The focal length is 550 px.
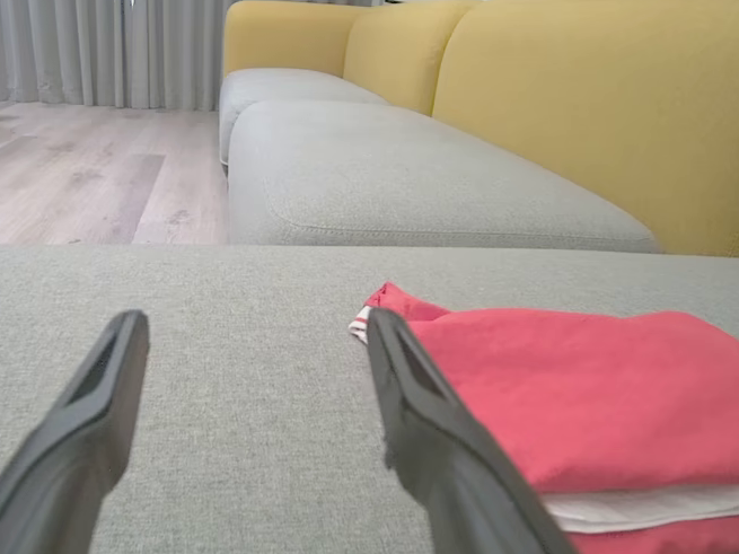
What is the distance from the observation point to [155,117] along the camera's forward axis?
3.09 m

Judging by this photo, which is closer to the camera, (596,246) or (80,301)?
(80,301)

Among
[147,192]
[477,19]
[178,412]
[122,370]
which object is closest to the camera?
[122,370]

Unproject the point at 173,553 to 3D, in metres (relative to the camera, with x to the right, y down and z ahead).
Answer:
(-0.071, 0.102, 0.191)

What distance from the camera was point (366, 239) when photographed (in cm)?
69.4

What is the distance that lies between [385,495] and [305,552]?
44mm

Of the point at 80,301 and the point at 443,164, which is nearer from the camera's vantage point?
the point at 80,301

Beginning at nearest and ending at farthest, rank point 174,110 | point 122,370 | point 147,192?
point 122,370
point 147,192
point 174,110

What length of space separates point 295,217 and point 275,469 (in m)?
0.49

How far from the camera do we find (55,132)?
2494 mm

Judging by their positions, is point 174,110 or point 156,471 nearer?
point 156,471

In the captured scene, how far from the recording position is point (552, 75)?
1.18 meters

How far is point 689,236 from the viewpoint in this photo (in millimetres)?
847

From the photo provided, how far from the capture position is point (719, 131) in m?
0.81

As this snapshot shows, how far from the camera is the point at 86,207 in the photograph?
1.58 metres

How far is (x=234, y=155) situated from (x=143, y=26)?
8.336 feet

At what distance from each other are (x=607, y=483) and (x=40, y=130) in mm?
2974

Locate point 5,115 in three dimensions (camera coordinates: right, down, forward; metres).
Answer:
(-2.005, -0.910, 2.726)

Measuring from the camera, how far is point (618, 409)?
262 mm

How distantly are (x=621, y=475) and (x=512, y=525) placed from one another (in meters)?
0.19

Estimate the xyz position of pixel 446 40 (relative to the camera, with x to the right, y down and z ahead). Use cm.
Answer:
(22.1, -70.9, 172.7)

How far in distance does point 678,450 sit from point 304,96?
165.8 cm

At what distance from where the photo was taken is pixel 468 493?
7.2 cm
